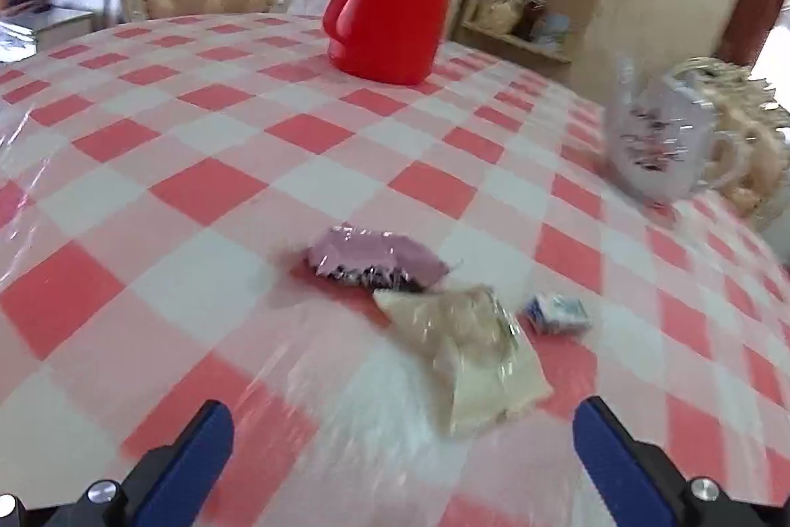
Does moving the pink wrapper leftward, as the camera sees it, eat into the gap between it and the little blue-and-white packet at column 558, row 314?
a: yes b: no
b
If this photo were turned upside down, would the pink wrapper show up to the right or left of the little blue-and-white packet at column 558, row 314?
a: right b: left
a
